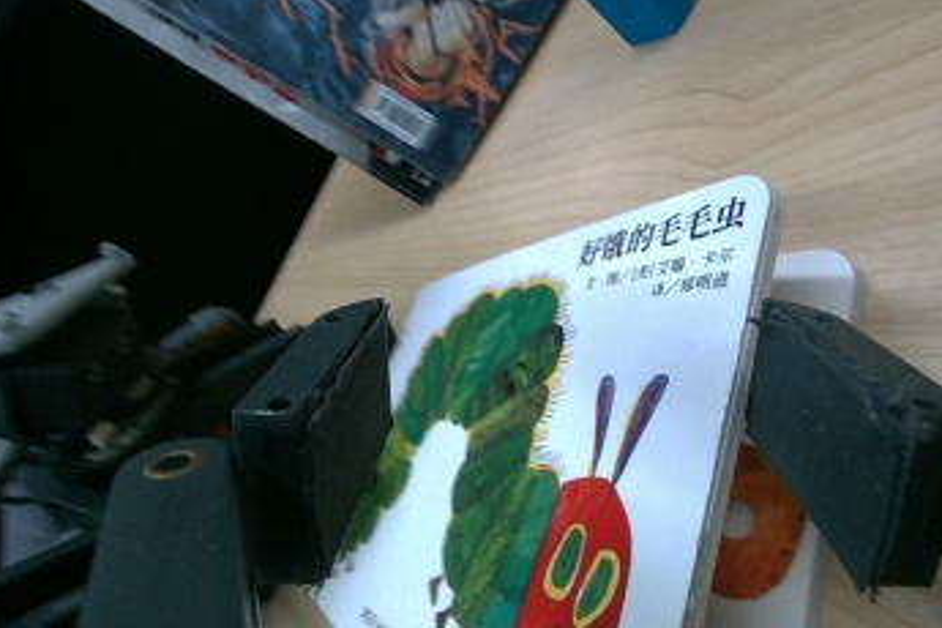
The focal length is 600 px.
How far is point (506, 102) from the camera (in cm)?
33.0
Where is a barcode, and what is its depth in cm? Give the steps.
Pixel: (391, 113)
Opposite edges: (363, 95), (429, 134)
Size in pixels = √((429 − 363)² + (134 − 95)²) = 77 px
Actual size ≈ 4.1 cm
Distance from the camera = focal length × actual size ÷ size in pixels = 600 × 4.1 ÷ 77 = 31.9 cm
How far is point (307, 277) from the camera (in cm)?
47.1
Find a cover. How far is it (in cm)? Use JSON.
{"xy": [541, 514], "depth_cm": 11.6}
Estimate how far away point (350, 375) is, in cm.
7.7
